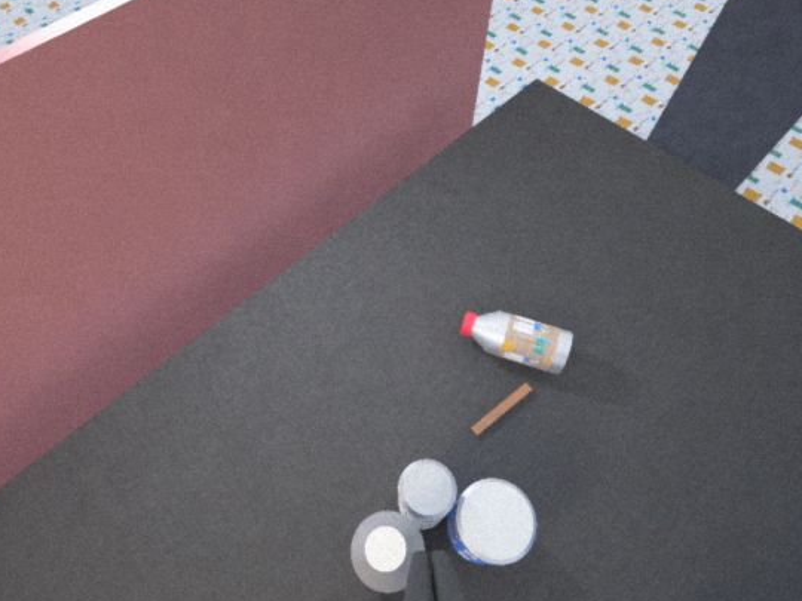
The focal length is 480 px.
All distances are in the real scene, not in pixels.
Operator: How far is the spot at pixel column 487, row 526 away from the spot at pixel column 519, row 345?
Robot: 22.7cm.
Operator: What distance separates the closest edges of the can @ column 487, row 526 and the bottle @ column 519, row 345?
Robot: 16.3cm.
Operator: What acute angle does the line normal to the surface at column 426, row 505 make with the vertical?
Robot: 0 deg.
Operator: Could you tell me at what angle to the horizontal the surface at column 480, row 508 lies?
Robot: 0 deg.
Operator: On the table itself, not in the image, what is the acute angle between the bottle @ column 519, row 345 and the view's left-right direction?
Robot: 19 deg.
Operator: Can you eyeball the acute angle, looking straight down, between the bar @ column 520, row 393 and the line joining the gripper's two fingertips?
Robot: 36 deg.
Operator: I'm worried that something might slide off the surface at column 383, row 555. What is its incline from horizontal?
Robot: 0 deg.
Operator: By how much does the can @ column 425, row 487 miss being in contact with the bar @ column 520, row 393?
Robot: 7.7cm.
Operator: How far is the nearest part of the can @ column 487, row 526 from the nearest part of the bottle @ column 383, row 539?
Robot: 3.5cm.
